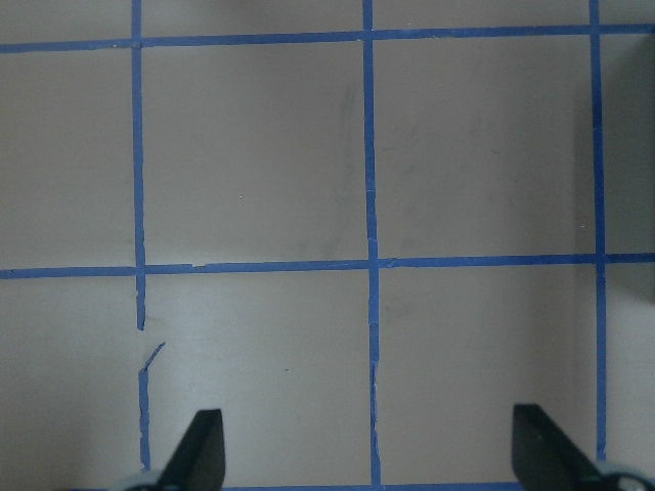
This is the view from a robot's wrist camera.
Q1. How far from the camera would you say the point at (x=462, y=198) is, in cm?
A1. About 49.8 cm.

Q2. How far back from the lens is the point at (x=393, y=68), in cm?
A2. About 49.6 cm from the camera.

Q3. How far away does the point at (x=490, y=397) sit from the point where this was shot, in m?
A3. 0.502 m.

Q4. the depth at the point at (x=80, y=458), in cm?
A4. I'd estimate 50.8 cm.

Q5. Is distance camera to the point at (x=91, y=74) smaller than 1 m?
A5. Yes.

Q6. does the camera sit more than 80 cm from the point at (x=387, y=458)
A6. No.

